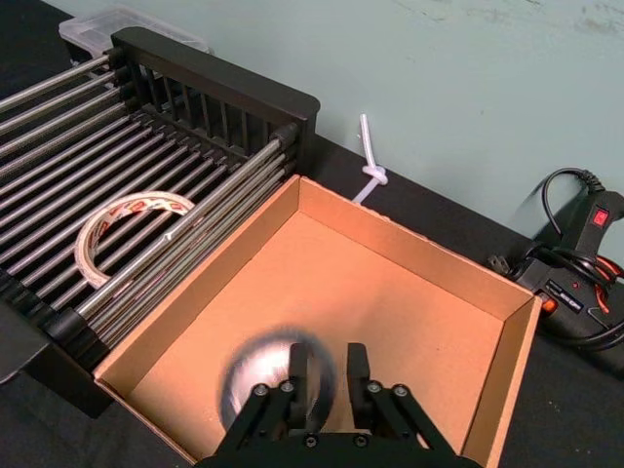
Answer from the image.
Has the surface at (171,410) got more than 39 centimeters of space between it and the camera? Write 1 for yes and 0 for no.
=> 0
Estimate the distance between the camera and the surface at (545,159).
=> 29.5 centimeters
how far away is the surface at (197,292) from the camera in this shot
=> 25.2 centimeters
Is the surface at (97,417) less than 9 centimeters from the camera? Write 1 for yes and 0 for no.
=> 0
